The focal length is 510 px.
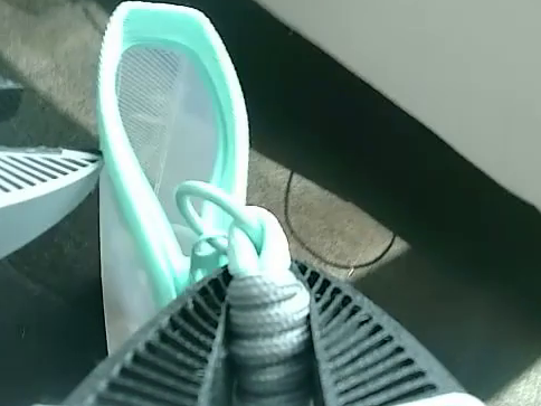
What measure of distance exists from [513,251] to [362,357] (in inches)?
16.43

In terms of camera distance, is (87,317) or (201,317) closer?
(201,317)

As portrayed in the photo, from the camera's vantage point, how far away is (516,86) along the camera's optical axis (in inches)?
14.68

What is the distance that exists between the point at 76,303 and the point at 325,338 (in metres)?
0.290

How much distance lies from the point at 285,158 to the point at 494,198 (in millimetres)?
208

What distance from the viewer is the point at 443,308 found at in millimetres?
414

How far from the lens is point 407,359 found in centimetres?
9.2

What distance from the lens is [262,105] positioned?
45.9 cm

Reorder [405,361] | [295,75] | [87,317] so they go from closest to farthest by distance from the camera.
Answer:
[405,361] < [87,317] < [295,75]

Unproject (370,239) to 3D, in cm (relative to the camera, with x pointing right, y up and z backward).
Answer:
(8.4, -3.1, -42.5)

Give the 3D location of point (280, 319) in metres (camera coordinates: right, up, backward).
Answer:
(0.002, -0.024, -0.105)

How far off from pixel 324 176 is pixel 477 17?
0.174m

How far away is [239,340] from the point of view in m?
0.107

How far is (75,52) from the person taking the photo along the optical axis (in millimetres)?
434

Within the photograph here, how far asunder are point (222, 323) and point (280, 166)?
1.096ft

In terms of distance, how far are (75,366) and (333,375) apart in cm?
28.7

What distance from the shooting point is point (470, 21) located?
35.3 cm

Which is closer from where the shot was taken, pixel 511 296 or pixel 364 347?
pixel 364 347

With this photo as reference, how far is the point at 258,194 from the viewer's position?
41.8 cm

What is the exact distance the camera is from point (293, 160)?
0.441m

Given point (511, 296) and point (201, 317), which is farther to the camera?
point (511, 296)

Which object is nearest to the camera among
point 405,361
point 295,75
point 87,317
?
point 405,361

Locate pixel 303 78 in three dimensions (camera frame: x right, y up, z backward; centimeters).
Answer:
(3.2, 12.0, -48.6)
